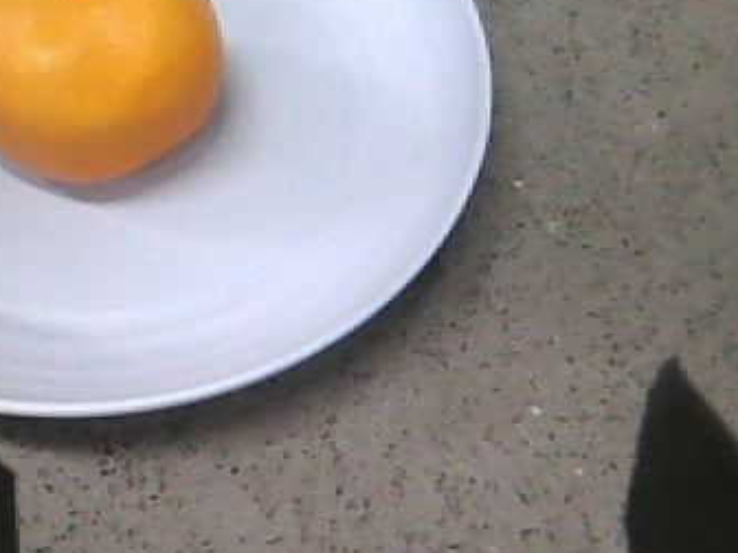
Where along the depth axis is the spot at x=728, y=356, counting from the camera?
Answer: 31.3 cm.
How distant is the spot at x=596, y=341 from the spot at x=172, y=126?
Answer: 13.1 cm.
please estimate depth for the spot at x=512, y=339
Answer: 30.5 cm.
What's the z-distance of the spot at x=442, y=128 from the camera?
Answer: 31.3 cm.
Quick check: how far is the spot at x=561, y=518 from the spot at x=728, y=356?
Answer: 7.2 cm.
